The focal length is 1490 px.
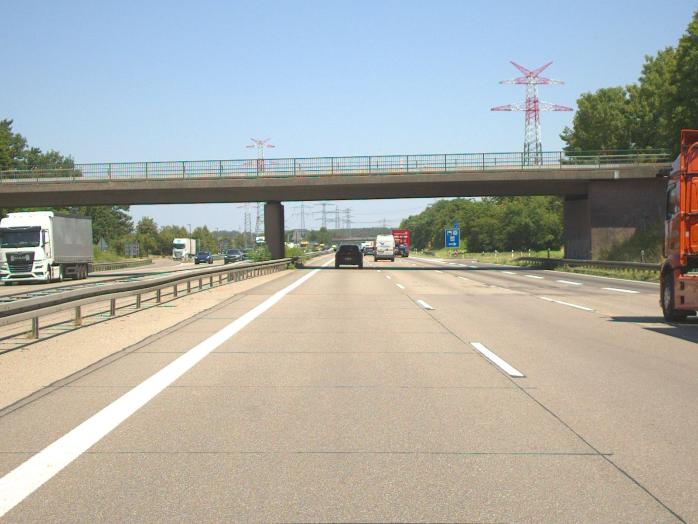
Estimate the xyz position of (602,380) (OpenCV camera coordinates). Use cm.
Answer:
(291, 134, 1707)

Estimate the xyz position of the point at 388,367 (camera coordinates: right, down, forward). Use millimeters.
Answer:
(480, 1291, 18333)

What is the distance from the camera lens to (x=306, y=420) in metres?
12.9

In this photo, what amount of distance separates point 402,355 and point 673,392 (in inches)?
219

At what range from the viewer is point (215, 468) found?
33.3ft

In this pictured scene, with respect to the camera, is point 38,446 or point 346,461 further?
point 38,446

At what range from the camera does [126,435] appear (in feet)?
39.1

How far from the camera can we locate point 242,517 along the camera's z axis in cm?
839

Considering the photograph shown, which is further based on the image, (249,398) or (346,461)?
(249,398)

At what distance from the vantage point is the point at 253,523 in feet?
27.0

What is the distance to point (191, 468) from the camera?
10.2 meters

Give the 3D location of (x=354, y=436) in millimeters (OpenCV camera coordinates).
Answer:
(39, 1374, 11907)

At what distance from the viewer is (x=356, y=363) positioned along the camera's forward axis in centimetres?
1917

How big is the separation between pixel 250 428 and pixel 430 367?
20.7ft

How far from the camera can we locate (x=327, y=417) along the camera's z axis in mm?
13240

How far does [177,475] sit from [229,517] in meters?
1.69

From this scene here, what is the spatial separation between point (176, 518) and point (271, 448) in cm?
287

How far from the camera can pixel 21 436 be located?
11.9 m

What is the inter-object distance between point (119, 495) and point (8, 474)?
1169mm

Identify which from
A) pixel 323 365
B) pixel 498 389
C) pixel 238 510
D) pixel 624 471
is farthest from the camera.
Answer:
pixel 323 365

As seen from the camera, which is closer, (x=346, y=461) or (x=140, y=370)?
(x=346, y=461)

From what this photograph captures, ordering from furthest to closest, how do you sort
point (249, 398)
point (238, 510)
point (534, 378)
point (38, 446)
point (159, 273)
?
point (159, 273) > point (534, 378) > point (249, 398) > point (38, 446) > point (238, 510)

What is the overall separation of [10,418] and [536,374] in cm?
696
